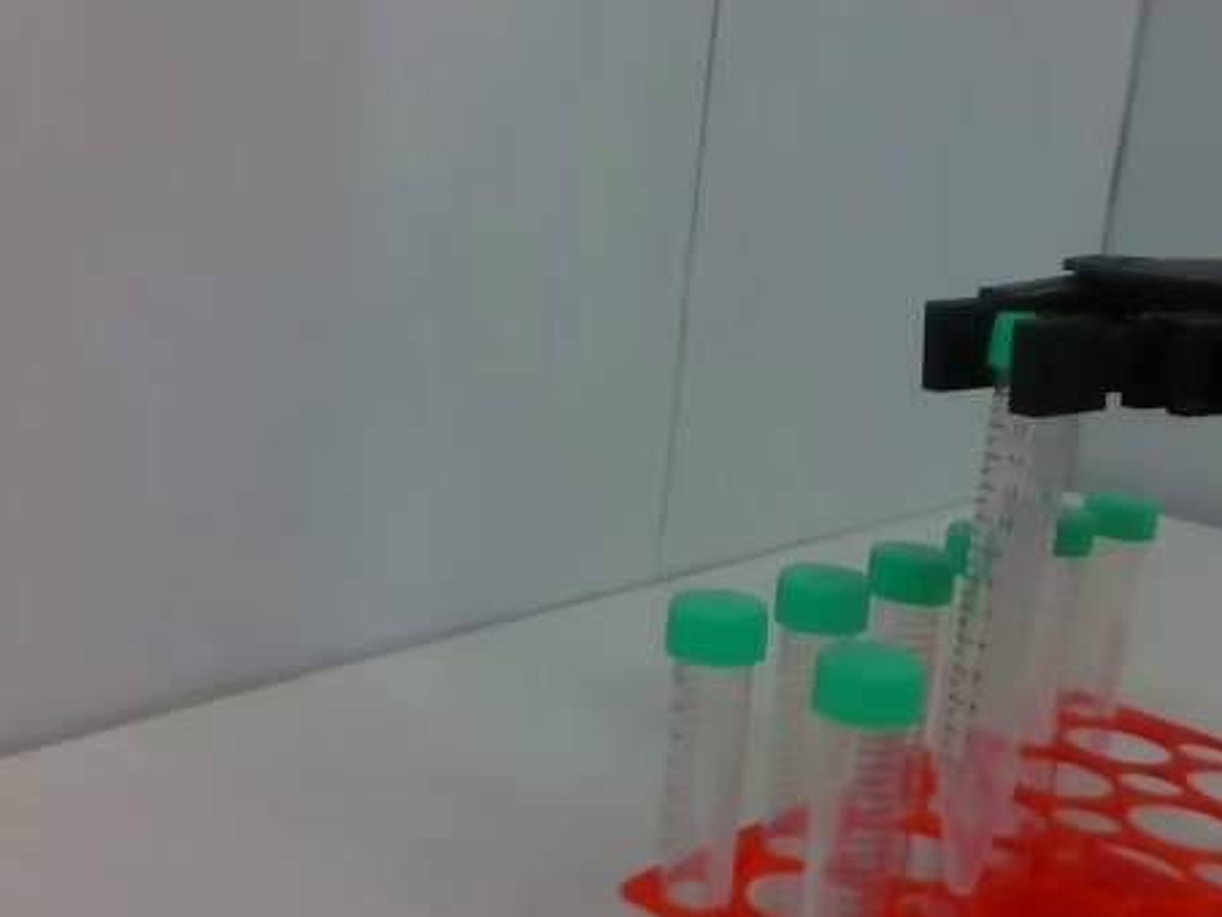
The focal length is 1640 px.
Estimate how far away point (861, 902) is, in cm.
32.3
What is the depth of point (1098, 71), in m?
0.922
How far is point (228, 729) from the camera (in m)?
0.537
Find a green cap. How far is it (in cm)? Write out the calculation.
Pixel: (866, 680)
Edge pixels: (815, 677), (922, 692)
Span in the image = √((922 − 815)² + (692 − 677)²) = 108 px
Real span ≈ 2.0 cm
Depth = focal length × real span ÷ span in the image = 1640 × 2.0 ÷ 108 = 30.4 cm
